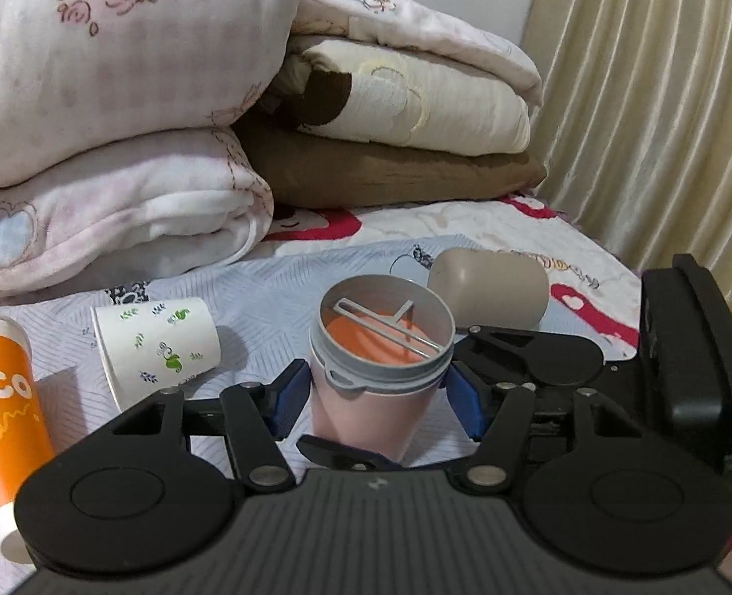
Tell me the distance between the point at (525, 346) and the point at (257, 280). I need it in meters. 0.244
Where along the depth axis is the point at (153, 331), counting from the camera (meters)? 0.195
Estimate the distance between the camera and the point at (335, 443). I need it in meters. 0.155
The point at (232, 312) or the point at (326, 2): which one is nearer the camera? point at (232, 312)
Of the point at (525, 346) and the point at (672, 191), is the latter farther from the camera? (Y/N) Y
